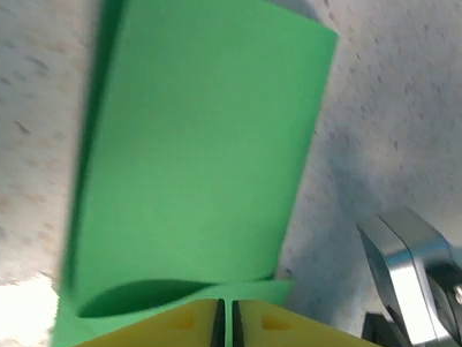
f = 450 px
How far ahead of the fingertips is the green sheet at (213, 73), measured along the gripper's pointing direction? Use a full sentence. The forward distance from the fingertips along the tool axis to the green sheet at (213, 73) is 70 mm.
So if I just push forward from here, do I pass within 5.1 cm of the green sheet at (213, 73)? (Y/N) Y
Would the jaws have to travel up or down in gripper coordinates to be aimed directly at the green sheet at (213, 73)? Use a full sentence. In the end effector's frame, the vertical direction toward the green sheet at (213, 73) is up.
